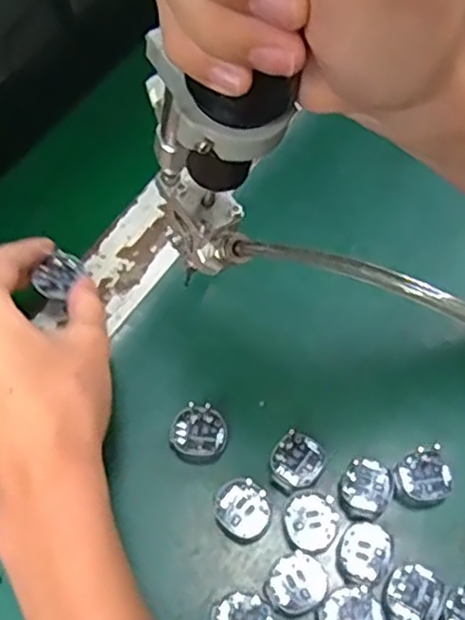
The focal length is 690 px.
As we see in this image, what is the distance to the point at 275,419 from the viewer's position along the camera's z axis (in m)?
0.36

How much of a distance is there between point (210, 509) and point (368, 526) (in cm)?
7.6

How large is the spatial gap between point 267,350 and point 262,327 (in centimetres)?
1.3

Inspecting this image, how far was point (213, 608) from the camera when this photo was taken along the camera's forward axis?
31.1 cm

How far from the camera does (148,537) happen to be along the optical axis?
1.074ft

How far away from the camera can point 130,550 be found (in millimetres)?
326

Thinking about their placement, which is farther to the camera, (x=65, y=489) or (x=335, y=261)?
(x=65, y=489)

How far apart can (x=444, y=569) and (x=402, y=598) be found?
2.6 centimetres

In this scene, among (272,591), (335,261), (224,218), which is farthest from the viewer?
(272,591)

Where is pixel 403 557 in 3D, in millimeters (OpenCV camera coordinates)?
(79, 115, 322)

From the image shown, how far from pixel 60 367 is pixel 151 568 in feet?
0.35

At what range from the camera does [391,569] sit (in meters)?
0.32

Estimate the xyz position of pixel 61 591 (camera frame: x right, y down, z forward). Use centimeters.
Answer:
(-6.3, 10.4, 25.4)

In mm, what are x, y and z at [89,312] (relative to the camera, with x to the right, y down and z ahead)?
(-70, 1, 336)

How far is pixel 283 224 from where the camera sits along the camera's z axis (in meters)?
0.41

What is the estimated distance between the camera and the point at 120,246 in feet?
1.36

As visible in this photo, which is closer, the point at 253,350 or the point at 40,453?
the point at 40,453

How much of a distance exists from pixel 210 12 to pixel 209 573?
249 mm

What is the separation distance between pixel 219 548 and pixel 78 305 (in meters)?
0.14

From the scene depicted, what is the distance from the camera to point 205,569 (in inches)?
12.60

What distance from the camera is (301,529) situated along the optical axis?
32.9cm

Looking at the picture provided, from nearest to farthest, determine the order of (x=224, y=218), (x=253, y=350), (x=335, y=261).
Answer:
(x=335, y=261)
(x=224, y=218)
(x=253, y=350)

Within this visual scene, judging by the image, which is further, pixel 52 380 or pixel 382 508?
pixel 382 508
